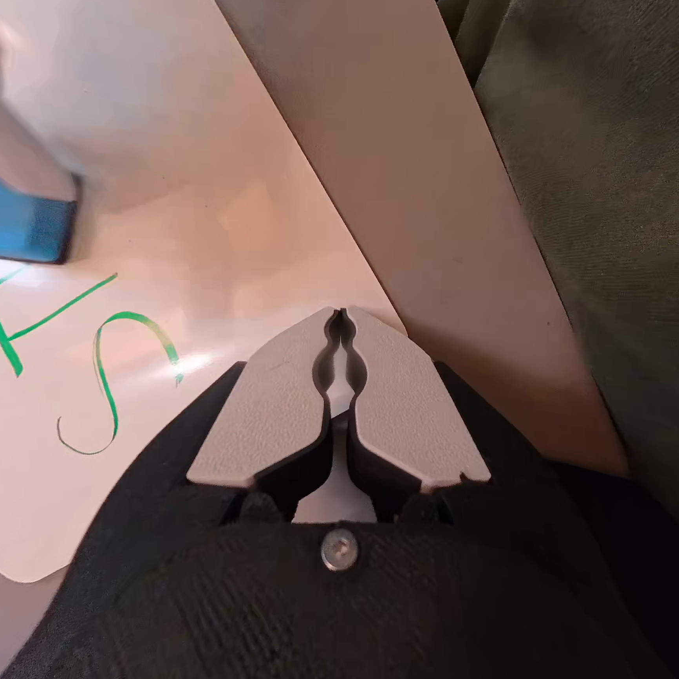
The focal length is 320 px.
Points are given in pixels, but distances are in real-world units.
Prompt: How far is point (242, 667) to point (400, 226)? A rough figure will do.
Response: 15 centimetres

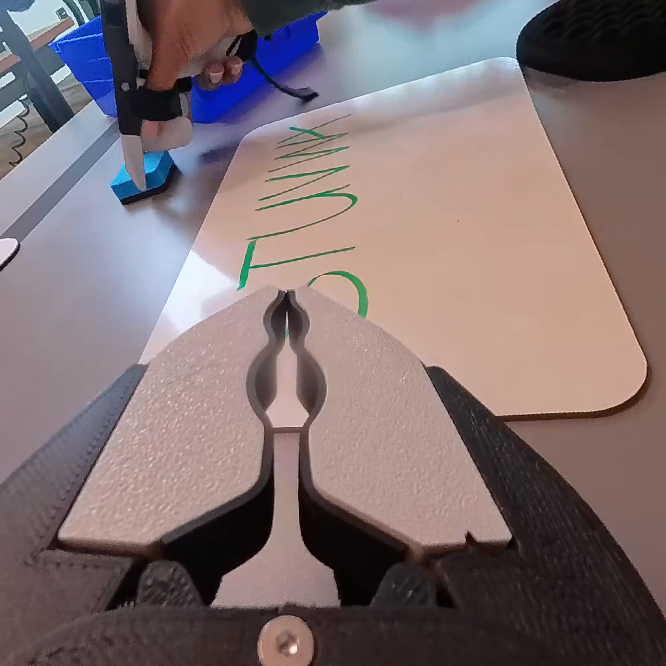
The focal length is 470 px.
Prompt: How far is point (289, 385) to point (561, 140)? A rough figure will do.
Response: 21 centimetres

